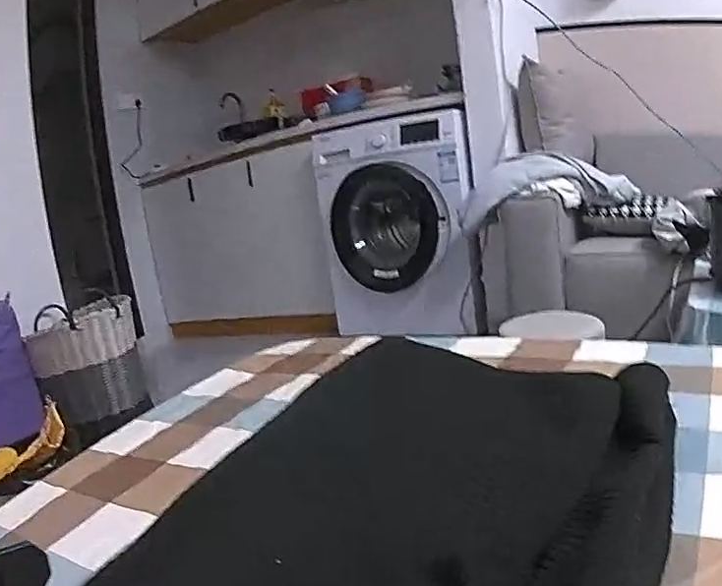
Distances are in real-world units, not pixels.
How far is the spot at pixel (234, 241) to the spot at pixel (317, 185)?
Roughly 73 centimeters.

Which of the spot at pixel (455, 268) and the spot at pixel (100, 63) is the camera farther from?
The spot at pixel (100, 63) is deeper.

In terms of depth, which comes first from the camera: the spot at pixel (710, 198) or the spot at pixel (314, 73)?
The spot at pixel (710, 198) is closer.

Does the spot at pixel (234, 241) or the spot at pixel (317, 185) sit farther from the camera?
The spot at pixel (234, 241) is the more distant one.

